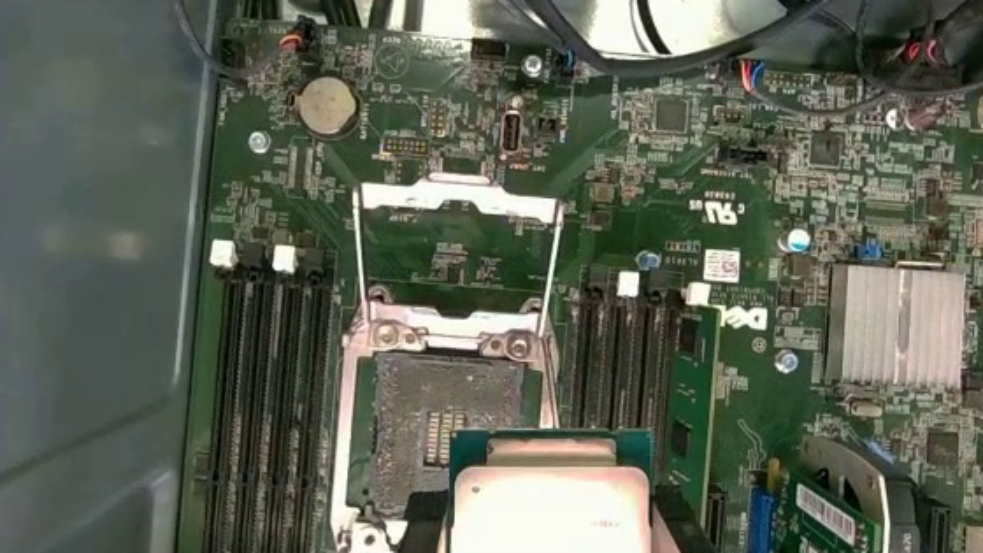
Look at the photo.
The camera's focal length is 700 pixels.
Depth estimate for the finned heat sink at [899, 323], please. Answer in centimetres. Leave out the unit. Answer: 24.3
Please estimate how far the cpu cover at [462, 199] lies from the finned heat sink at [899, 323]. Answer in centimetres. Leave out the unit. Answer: 16.0
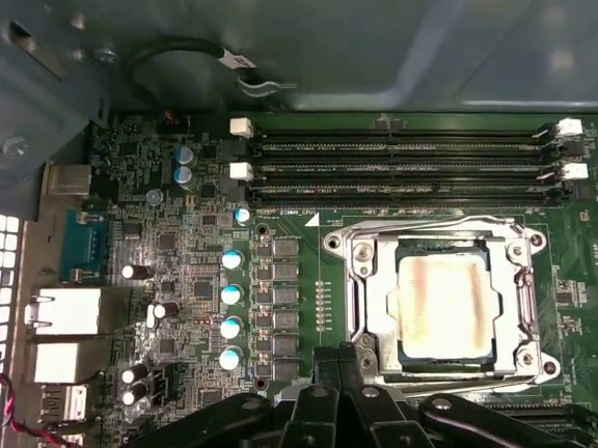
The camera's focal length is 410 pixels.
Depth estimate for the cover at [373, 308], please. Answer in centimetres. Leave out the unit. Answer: 17.6
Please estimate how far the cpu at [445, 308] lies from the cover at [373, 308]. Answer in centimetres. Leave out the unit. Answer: 3.1
